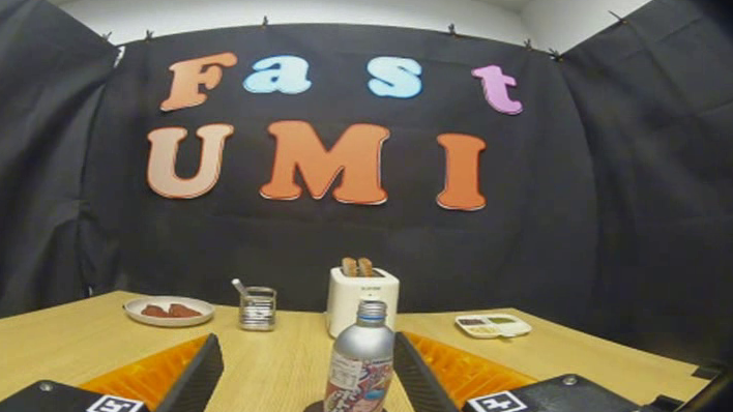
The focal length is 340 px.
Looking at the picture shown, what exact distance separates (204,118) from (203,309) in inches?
23.86

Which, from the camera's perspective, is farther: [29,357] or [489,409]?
[29,357]

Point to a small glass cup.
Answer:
(257, 307)

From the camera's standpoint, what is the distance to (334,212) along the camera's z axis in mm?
858

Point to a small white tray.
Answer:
(492, 326)

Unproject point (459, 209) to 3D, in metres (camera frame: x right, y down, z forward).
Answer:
(0.248, 0.009, 0.881)

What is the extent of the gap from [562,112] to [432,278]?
74.8cm

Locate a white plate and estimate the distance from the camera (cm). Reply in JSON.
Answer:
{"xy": [168, 311], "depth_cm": 65.4}

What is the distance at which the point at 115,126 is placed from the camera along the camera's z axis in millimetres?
829

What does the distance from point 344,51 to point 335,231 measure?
60.8cm

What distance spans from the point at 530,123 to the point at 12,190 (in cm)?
152.3

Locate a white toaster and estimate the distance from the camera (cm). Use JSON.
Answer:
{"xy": [356, 291], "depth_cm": 59.0}

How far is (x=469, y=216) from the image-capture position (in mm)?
880

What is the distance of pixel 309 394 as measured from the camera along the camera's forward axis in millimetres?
347

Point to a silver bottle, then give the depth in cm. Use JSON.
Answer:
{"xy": [359, 368], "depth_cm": 25.4}

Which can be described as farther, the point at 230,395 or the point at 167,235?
the point at 167,235

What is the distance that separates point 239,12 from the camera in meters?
1.060

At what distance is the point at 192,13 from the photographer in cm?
103.4

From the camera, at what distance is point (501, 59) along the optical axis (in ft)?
3.155

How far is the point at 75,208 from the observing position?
0.773m

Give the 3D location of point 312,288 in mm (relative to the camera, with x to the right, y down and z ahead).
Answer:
(-134, 241, 833)

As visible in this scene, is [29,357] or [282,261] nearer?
[29,357]
